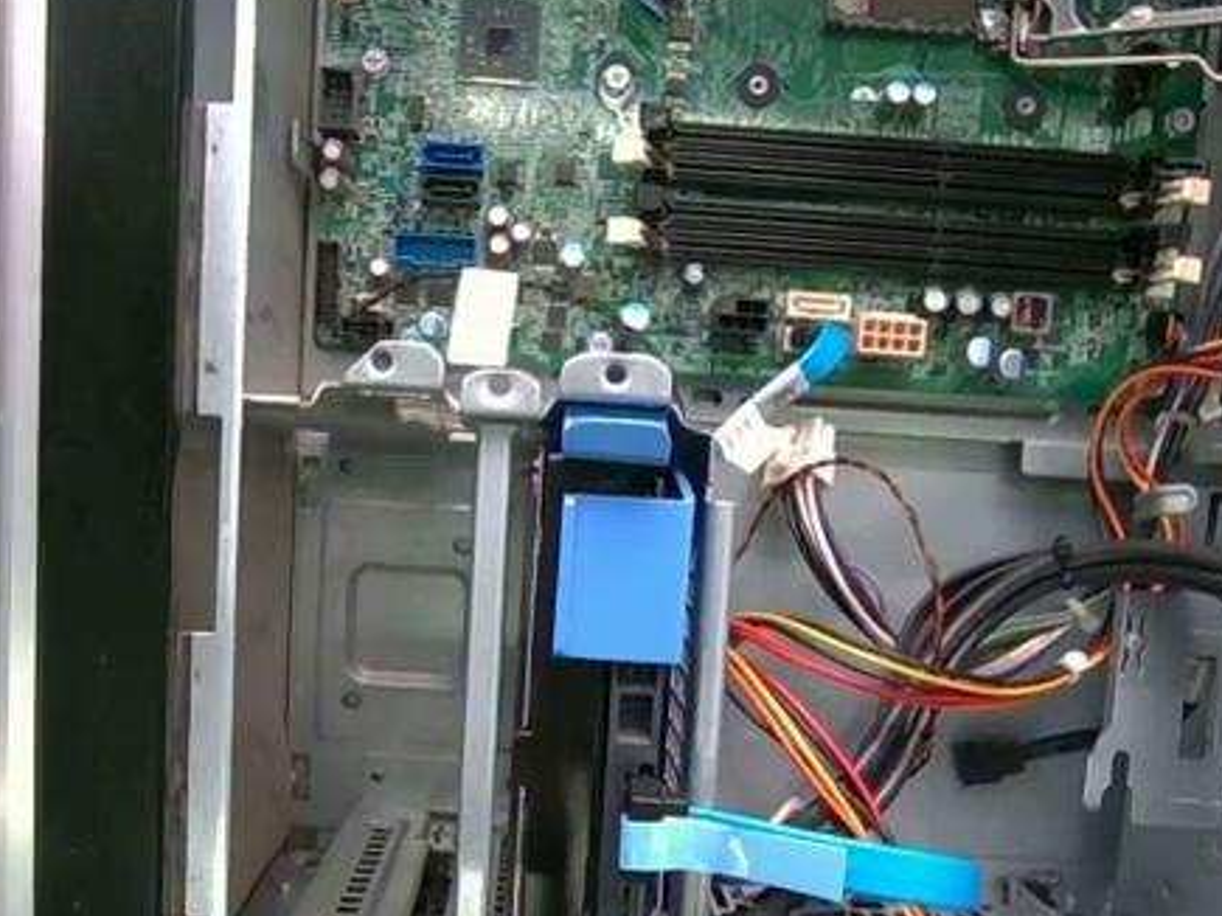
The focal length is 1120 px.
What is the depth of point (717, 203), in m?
0.300
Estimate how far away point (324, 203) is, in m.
0.302
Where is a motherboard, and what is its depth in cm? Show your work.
Location: (737, 116)
Edges: (317, 107), (1195, 157)
Span in pixels = sqrt((1195 - 317)^2 + (157 - 107)^2) = 879 px
True span ≈ 24.2 cm
Distance from the camera = focal length * true span / span in pixels = 1120 * 24.2 / 879 = 30.8 cm
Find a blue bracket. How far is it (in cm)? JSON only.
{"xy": [762, 852], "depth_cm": 16.8}
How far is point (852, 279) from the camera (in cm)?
30.7
